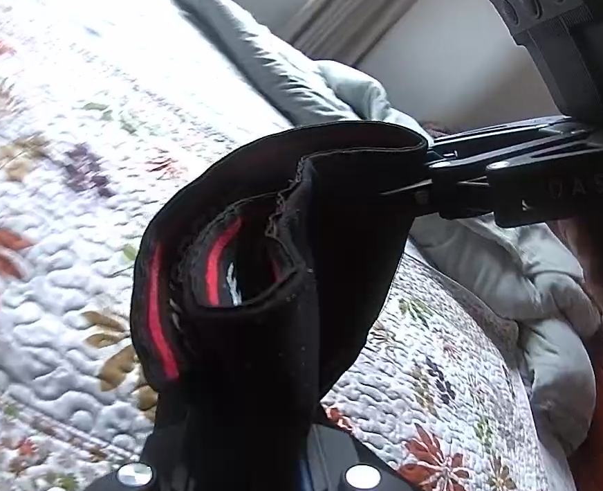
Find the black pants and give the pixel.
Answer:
[281, 282]

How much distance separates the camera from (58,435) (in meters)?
0.223

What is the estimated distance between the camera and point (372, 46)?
6.261 feet

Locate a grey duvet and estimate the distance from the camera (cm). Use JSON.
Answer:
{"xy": [522, 269], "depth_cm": 106.1}

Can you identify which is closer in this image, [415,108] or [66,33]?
[66,33]

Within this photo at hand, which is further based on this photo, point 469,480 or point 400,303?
point 400,303

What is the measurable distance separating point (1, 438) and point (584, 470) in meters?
1.396

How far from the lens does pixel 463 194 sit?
0.445ft

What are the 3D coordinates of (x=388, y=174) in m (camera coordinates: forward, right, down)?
(0.151, 0.032, -0.026)

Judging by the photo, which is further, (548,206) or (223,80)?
(223,80)

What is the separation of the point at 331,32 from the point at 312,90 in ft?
2.829

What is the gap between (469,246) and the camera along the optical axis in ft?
3.435

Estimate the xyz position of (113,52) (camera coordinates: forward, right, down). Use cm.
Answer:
(72.0, -35.3, -39.2)

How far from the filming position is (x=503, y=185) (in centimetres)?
12.0

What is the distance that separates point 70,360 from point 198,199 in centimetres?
19.8

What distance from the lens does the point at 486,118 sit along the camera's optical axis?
2289 mm

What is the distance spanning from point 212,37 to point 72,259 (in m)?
1.121

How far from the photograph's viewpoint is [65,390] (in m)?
0.247

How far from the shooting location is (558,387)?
89.5 centimetres
